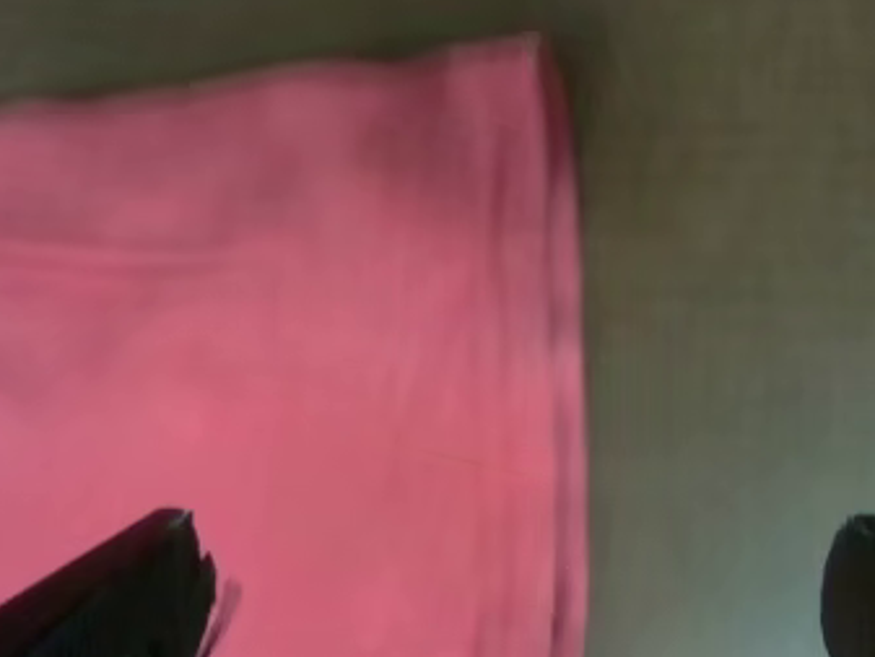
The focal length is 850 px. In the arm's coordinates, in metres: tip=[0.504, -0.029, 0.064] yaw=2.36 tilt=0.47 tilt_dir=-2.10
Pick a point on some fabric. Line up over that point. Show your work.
Fabric: at (201, 297)
Going straight down, the gripper lands at: (560, 434)
Offset right in the image ≈ -0.076 m
Offset up in the image ≈ 0.026 m
Image right, in the arm's axes = (cos(yaw), sin(yaw)) = (cos(2.36), sin(2.36)) = (-0.710, 0.704)
Image up, in the arm's axes = (-sin(yaw), cos(yaw)) = (-0.704, -0.710)
Move = offset right × image right + offset up × image up = -0.076 × (-0.710, 0.704) + 0.026 × (-0.704, -0.710) = (0.036, -0.072) m
Target = tip + move = (0.504, -0.029) + (0.036, -0.072) = (0.540, -0.101) m
Length of the move = √(0.036² + (-0.072)²) = 0.080 m
Already lined up (within 0.02 m)? 0.080 ≥ 0.02, so no
